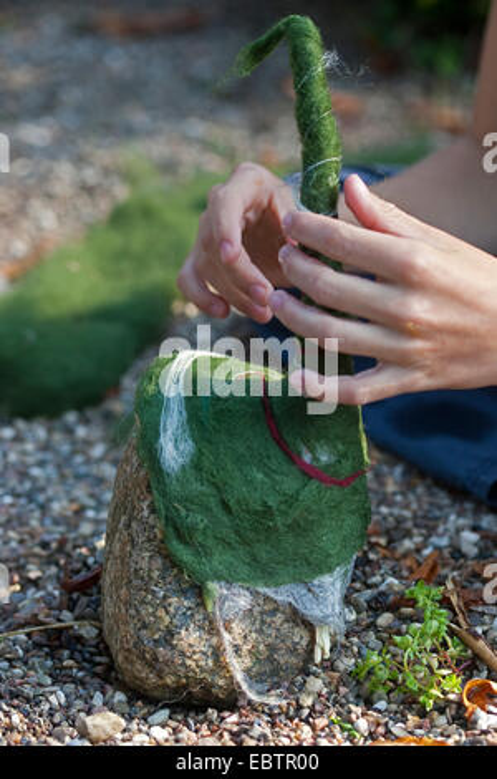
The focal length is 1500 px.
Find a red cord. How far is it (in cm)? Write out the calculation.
Position in the image: (295, 456)
Opposite edges: (262, 403), (348, 486)
Apparent span = sqrt((348 - 262)^2 + (486 - 403)^2) = 120 px
True span: about 7.5 cm
Depth = focal length * true span / apparent span = 1500 * 7.5 / 120 = 93.8 cm
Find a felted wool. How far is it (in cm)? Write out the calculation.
Position in the image: (236, 440)
Opposite edges: (241, 584), (305, 22)
Apparent span = sqrt((305 - 241)^2 + (584 - 22)^2) = 566 px
True span: about 35.7 cm
Depth = focal length * true span / apparent span = 1500 * 35.7 / 566 = 94.6 cm
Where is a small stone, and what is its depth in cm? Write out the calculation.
Position in the image: (100, 726)
Opposite edges: (78, 730), (125, 723)
Apparent span = sqrt((125 - 78)^2 + (730 - 723)^2) = 48 px
True span: about 2.9 cm
Depth = focal length * true span / apparent span = 1500 * 2.9 / 48 = 90.6 cm
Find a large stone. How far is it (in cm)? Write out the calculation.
Position in the image: (179, 614)
Opposite edges: (110, 511), (265, 687)
Apparent span = sqrt((265 - 110)^2 + (687 - 511)^2) = 235 px
True span: about 15.1 cm
Depth = focal length * true span / apparent span = 1500 * 15.1 / 235 = 96.4 cm
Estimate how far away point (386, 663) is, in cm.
98.5
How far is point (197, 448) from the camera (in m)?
0.95
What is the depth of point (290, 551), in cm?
95.6
